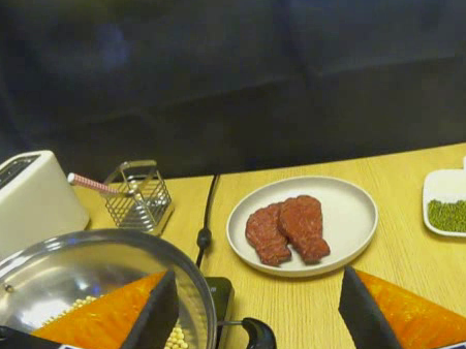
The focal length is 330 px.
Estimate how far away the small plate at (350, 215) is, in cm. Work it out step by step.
True size ~ 21.0 cm
Edges: (226, 232), (377, 222)
Size in pixels = sqrt((377 - 226)**2 + (232 - 222)**2) = 151 px
Depth = focal length * true size / size in pixels = 330 * 21.0 / 151 = 45.9 cm
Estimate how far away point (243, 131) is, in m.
0.648
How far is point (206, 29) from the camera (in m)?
0.560
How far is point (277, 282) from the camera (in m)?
0.375
